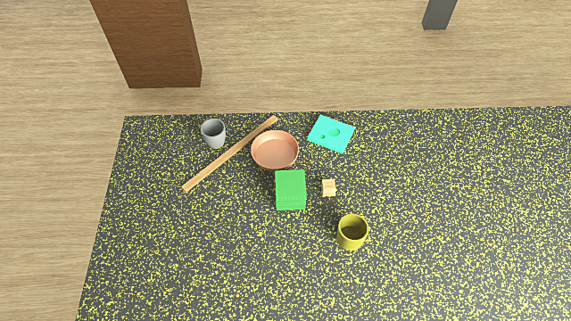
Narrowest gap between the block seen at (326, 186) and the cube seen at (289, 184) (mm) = 35 millimeters
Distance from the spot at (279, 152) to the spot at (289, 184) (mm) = 117 millimeters
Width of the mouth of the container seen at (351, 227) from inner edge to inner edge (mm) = 47 millimeters
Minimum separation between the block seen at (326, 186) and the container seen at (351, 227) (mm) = 64 millimeters
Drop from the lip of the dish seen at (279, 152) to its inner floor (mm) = 21 millimeters
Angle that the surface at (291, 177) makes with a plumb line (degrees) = 90 degrees
